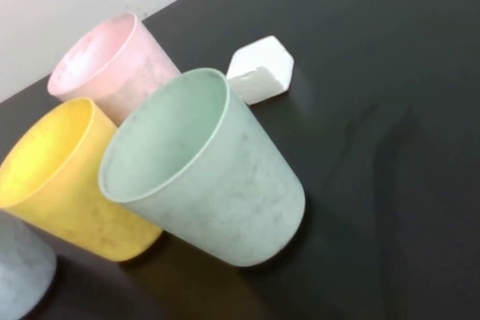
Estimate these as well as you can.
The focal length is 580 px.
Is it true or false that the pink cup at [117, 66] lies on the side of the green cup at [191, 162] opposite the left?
false
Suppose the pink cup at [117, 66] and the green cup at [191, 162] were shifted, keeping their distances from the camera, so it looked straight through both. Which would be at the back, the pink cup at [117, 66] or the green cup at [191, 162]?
the pink cup
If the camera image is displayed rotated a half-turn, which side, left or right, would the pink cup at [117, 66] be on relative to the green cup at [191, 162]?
right
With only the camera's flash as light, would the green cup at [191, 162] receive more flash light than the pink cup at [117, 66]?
yes
